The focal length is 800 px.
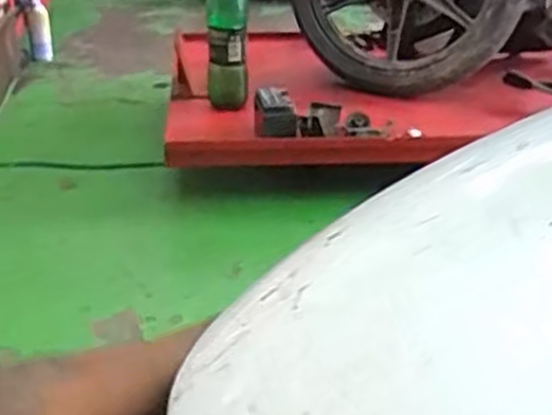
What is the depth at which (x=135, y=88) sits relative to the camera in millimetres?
2214

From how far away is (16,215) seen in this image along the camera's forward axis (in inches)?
64.59

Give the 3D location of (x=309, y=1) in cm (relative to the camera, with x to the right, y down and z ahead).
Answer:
(7.5, -46.7, 179.8)

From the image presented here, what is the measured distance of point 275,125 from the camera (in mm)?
1602

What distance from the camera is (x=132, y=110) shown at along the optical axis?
2.162 metres

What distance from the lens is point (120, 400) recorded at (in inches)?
10.28

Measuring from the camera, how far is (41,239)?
1.627m

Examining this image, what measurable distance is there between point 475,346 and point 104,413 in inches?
4.96

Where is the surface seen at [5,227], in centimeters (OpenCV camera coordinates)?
(-54.9, 3.9, 162.3)

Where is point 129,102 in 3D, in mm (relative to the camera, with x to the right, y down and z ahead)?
(-404, -290, 2186)

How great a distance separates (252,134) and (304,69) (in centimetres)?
44.6

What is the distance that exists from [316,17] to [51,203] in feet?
2.372

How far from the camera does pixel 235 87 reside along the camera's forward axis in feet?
5.664

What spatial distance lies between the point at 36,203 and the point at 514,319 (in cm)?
157.1

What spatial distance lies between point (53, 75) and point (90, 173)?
738mm

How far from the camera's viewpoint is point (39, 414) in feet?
0.833

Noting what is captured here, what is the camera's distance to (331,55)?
1906 mm
